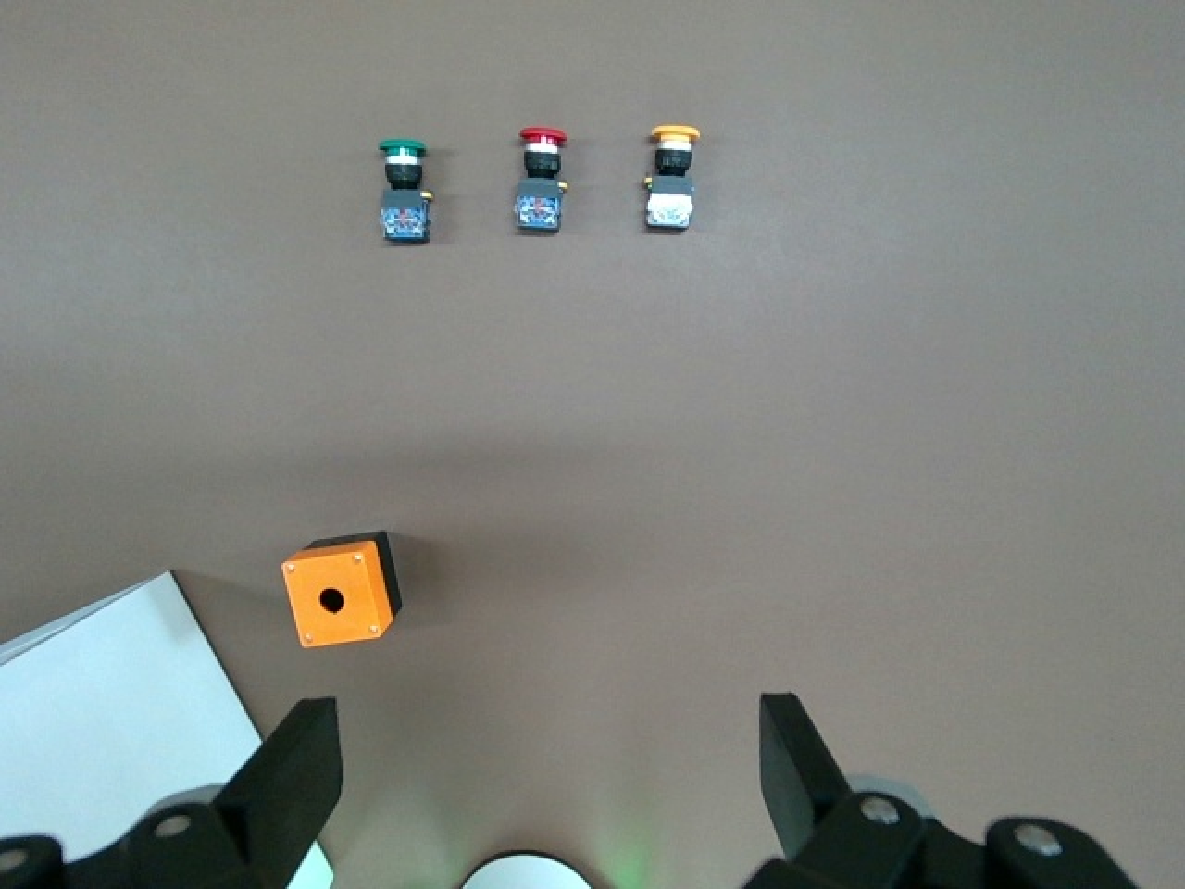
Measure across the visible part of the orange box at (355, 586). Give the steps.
True size ≈ 8.9 cm
Endpoints: (290, 600), (395, 579)
Size in the image = sqrt((395 - 290)^2 + (600 - 579)^2) = 107 px
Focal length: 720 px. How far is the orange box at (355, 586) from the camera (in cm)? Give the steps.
Distance from the camera = focal length * true size / size in the image = 720 * 8.9 / 107 = 59.9 cm
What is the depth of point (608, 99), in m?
0.585
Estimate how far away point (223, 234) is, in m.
0.616
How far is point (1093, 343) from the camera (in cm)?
60.7
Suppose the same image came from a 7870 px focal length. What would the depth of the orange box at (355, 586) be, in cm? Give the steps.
Distance from the camera = focal length * true size / size in the image = 7870 * 8.9 / 107 = 654.6 cm
